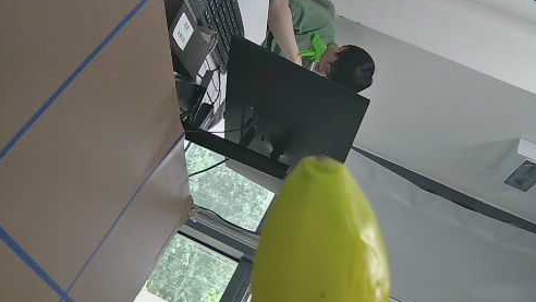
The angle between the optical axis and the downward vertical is 80°.
